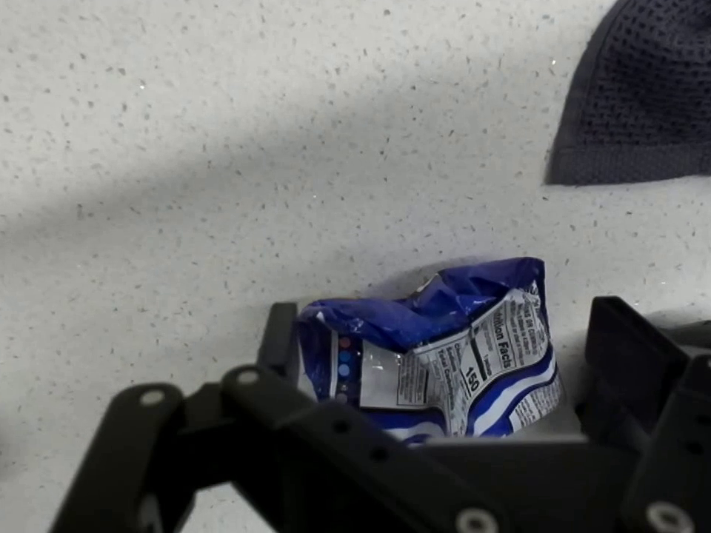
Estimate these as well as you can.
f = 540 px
(1) Length of the straight line joining point (405, 364) and the nutrition label seen at (496, 353)?
[a] 2.9 inches [b] 1.7 inches
Solution: b
(2) Between point (456, 38) and point (210, 386), what's the distance?
[a] 1.8 inches [b] 6.9 inches [c] 0.9 inches [d] 3.5 inches
Solution: b
(3) What's the distance to point (569, 380) from the camera position?
[a] 12.2 inches [b] 7.1 inches
Solution: a
(4) In this picture, how far from the camera is the nutrition label seen at (496, 353)?
[a] 3.3 inches [b] 16.1 inches [c] 9.5 inches [d] 5.6 inches
Solution: c
